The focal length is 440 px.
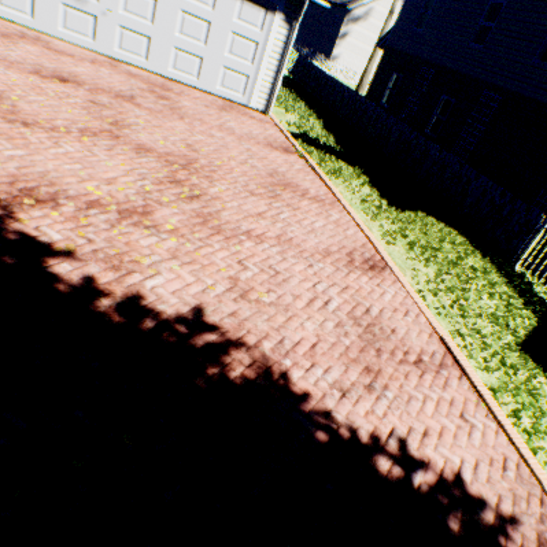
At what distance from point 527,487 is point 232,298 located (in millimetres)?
4217

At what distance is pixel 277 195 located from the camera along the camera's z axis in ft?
30.2

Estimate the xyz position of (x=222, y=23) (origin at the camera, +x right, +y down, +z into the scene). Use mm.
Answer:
(-1393, -7081, 13851)

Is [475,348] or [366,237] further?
[366,237]

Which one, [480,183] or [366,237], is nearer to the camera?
[366,237]

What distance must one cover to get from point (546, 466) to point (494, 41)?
17146mm

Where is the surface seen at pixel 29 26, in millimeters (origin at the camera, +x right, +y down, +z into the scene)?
(-6388, -6391, 12985)

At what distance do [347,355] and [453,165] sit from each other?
10192mm

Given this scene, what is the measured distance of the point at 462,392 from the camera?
18.9 feet

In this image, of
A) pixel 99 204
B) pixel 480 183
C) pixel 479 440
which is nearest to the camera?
pixel 479 440

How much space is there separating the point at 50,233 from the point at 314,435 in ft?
12.6

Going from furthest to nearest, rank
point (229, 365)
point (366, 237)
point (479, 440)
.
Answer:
1. point (366, 237)
2. point (479, 440)
3. point (229, 365)

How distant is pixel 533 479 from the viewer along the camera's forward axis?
15.9ft

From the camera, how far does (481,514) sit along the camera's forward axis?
4157 millimetres

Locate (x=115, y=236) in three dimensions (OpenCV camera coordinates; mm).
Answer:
(-1990, -429, 5843)

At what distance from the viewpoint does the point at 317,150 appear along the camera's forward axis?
13557mm

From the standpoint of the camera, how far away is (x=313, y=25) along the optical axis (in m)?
56.3

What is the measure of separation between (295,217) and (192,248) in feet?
9.45

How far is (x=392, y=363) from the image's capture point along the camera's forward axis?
18.8 ft

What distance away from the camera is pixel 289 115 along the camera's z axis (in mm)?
16203

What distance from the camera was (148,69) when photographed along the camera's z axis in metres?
14.0

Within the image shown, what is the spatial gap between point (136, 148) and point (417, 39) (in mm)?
18857

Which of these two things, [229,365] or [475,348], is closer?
[229,365]
